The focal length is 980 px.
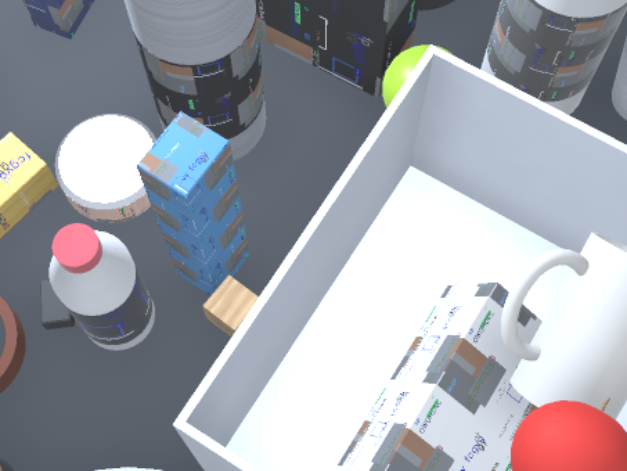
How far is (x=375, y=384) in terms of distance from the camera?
74.2 cm

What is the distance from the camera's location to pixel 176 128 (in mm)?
605

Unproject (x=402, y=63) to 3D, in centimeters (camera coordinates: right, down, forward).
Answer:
(7.0, -13.6, 78.3)

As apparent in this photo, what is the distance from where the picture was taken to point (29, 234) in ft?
2.594

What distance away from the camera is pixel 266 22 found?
0.829m

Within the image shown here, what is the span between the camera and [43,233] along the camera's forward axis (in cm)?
79.1

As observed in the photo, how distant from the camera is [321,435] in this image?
28.63 inches

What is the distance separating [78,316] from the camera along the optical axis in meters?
0.682

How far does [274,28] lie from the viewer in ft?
2.721

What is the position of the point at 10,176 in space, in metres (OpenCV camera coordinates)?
(-0.238, -0.046, 0.764)

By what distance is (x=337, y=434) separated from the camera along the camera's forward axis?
0.728 metres

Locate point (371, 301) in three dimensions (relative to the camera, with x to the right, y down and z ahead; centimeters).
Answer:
(4.5, 5.1, 76.6)
